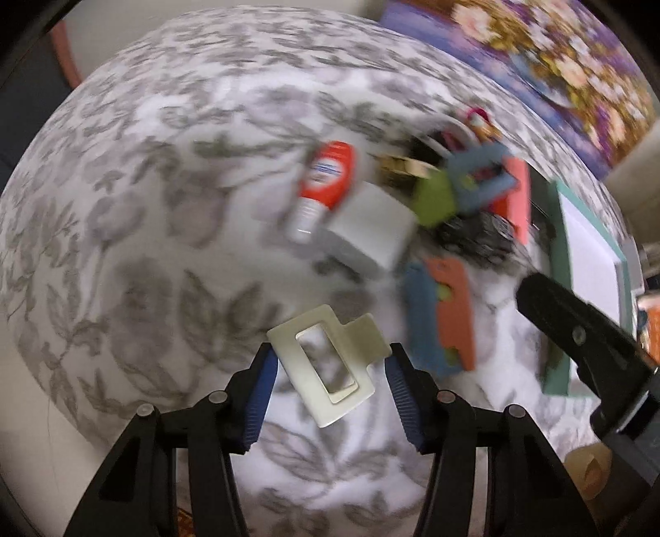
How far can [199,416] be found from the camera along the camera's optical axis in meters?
0.064

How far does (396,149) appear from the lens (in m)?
0.188

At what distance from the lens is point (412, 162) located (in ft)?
0.526

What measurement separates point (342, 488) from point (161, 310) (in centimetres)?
15.4

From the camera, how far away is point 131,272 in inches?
5.12

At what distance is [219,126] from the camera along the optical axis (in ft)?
0.552

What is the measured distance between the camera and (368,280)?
0.504ft

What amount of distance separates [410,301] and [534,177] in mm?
209

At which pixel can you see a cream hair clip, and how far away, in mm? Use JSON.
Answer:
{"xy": [326, 364], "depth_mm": 136}

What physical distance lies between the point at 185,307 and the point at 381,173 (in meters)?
0.157

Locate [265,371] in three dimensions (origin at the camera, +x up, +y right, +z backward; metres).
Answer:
(-0.035, -0.025, -0.094)

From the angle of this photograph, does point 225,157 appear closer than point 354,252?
No

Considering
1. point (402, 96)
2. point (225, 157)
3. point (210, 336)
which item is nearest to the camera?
point (210, 336)

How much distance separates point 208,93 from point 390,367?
0.278m

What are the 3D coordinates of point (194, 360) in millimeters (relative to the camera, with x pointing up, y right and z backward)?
(-44, -77, -125)

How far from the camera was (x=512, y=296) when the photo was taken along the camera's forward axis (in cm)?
17.1

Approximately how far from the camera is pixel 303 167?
16.8 cm

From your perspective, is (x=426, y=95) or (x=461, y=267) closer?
(x=461, y=267)
